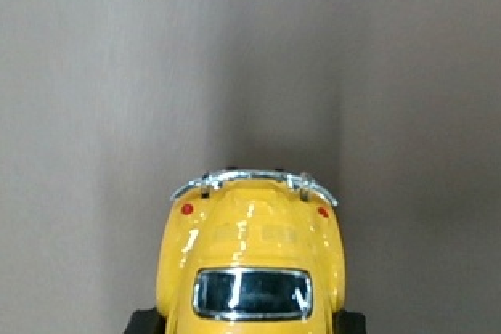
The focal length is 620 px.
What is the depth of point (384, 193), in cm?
20.4
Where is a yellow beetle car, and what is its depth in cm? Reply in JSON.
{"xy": [251, 276], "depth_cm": 14.7}
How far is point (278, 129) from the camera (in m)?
0.20
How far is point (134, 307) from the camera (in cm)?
20.8
